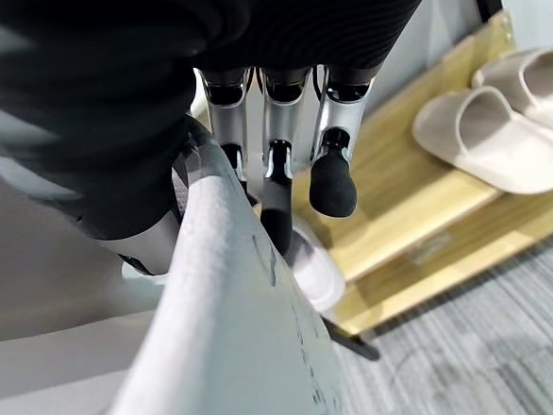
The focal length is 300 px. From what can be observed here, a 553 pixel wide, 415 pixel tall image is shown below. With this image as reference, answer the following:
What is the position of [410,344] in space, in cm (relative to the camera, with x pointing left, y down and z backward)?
(-29.4, 30.2, -66.6)

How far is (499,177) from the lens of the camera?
447 millimetres

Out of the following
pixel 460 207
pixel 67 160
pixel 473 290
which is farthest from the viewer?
pixel 473 290

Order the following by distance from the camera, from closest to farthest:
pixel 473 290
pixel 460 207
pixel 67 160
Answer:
pixel 67 160 → pixel 460 207 → pixel 473 290

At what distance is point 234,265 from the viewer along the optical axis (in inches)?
2.44

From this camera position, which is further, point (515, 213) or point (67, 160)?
point (515, 213)

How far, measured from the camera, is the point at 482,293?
0.64m

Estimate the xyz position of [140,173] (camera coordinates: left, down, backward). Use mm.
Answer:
(34, -8, -72)

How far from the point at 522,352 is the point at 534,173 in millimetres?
350

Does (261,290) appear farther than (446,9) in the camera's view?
No

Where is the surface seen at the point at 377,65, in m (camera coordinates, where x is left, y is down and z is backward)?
(-0.032, -0.045, -0.098)

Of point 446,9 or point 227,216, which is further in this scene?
point 446,9

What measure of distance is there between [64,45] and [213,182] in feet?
0.12

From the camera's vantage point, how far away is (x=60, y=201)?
2.74 inches

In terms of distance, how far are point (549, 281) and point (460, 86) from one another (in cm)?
40.4

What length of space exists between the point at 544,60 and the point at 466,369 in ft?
1.77

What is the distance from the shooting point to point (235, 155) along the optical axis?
5.86 inches

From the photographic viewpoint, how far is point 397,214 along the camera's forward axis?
0.55 m

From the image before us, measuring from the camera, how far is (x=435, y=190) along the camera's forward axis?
0.53 m

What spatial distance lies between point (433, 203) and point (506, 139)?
0.13 metres

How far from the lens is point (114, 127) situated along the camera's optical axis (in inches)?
2.26

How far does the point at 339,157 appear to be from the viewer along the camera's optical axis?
13.4 cm

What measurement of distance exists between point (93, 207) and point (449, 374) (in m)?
0.72
